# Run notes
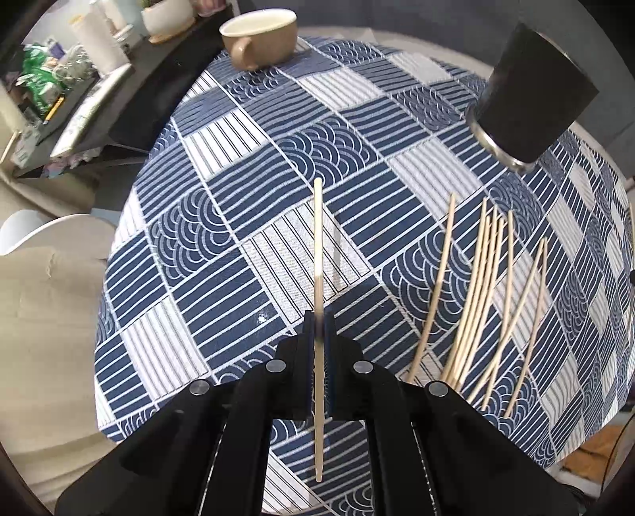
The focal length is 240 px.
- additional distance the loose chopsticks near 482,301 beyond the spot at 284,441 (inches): 0.9
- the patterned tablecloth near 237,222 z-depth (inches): 7.5
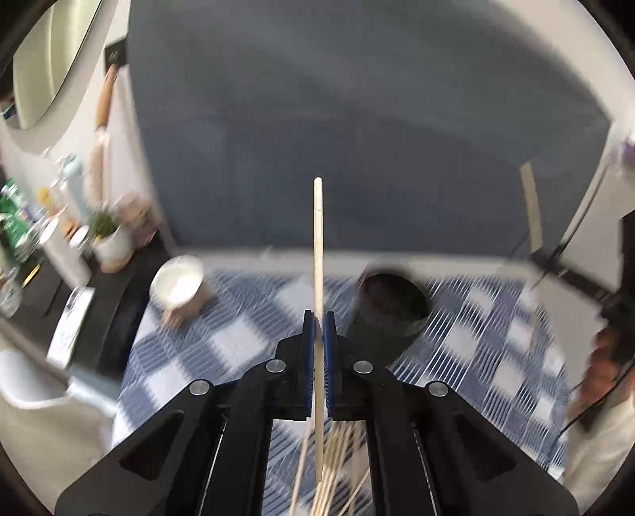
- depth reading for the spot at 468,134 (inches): 12.8
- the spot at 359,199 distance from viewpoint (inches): 16.9
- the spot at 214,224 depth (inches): 18.3
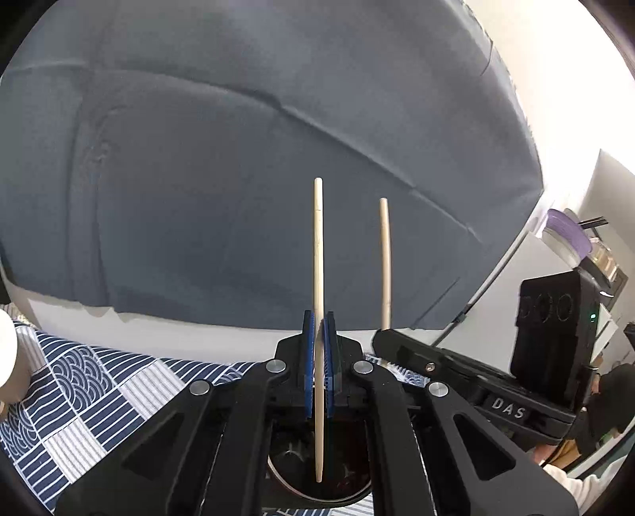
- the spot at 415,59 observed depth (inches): 7.5
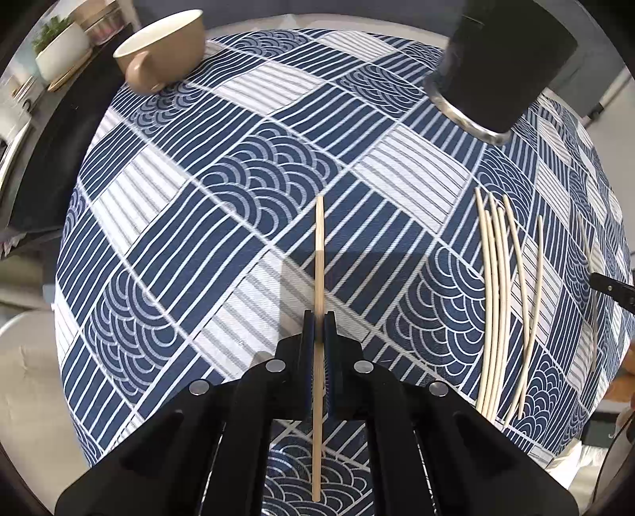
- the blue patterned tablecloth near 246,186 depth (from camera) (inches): 5.8
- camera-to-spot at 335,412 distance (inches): 2.5
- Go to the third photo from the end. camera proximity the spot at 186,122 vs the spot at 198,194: spot at 186,122
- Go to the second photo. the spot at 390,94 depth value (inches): 11.4
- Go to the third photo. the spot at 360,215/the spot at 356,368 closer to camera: spot at 356,368
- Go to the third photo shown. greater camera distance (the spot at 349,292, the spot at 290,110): spot at 349,292
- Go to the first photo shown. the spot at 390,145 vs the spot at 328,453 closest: spot at 328,453
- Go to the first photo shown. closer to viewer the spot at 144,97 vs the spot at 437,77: spot at 144,97
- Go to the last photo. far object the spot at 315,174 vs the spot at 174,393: spot at 315,174
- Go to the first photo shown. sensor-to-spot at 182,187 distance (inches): 8.0
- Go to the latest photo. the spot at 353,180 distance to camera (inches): 6.1
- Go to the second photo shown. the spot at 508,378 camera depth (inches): 13.2
